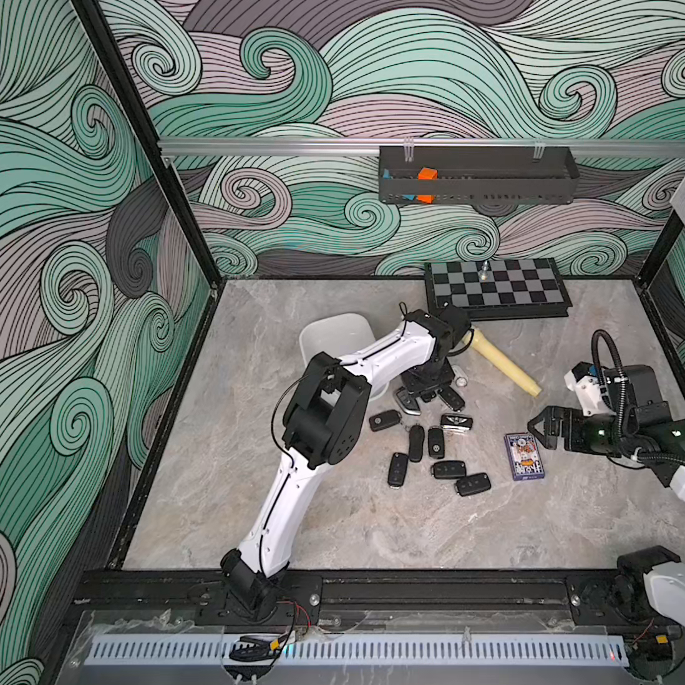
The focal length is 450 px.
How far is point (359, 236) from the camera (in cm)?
116.7
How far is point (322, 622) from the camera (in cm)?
73.7
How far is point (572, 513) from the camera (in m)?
0.845
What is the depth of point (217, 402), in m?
0.994
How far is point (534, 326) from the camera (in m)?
1.134
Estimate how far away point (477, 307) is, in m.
1.124
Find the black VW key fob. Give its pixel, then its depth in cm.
(390, 418), 95.9 cm
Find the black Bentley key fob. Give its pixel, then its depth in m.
(450, 421), 0.952 m
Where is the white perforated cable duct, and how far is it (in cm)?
(456, 650), 70.7 cm
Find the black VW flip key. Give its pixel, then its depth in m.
(437, 440), 0.925 m
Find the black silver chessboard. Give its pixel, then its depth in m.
(470, 289), 1.164 m
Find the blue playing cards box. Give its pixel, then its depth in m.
(522, 448), 0.903 m
